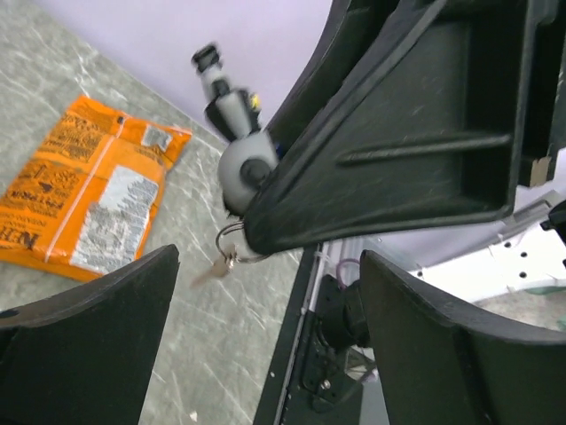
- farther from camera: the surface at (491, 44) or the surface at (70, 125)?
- The surface at (70, 125).
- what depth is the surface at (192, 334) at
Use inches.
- I'd estimate 17.1 inches.
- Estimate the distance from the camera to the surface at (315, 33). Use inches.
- Somewhere near 21.2 inches.
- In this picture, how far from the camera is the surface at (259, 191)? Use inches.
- Maybe 3.9 inches.
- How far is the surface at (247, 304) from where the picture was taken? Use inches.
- Maybe 19.7 inches.
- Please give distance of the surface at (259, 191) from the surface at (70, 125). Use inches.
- Roughly 18.5 inches in a straight line.
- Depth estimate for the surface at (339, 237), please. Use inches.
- It's roughly 4.2 inches from the lens.
